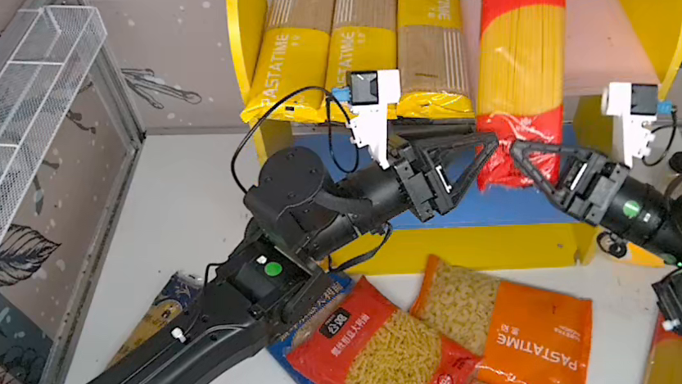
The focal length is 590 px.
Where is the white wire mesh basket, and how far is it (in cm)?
(44, 70), 90.1 cm
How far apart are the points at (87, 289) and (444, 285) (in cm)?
63.5
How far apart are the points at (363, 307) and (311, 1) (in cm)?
45.3
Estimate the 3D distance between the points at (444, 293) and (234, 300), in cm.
49.5
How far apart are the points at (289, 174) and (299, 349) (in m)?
0.451
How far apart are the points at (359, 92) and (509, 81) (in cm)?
15.9
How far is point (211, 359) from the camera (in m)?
0.480
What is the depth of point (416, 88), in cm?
68.2
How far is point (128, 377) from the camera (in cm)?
44.8
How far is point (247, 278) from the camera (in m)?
0.526
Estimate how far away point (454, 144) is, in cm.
54.1
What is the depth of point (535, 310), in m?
0.932
